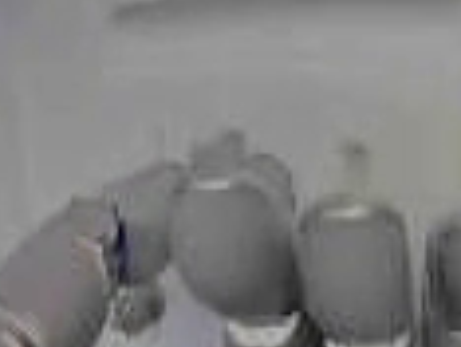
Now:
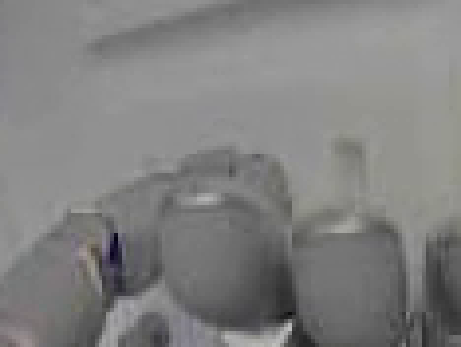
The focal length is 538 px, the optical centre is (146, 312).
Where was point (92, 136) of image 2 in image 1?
[107, 97]
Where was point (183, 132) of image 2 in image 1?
[196, 107]
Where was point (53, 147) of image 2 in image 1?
[68, 103]
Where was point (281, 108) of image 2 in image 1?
[294, 99]
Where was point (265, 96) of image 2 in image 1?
[279, 85]
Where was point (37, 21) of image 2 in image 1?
out of view
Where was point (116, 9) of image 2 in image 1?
out of view
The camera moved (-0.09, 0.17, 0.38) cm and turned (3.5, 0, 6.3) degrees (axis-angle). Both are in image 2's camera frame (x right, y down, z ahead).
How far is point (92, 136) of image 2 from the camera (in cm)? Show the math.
Same point in image 1: (107, 97)
Lens distortion: too large to triangulate
Depth by eye ≈ 17.9 cm
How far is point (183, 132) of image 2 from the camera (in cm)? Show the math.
Same point in image 1: (196, 107)
Lens distortion: too large to triangulate
Depth by eye ≈ 15.1 cm
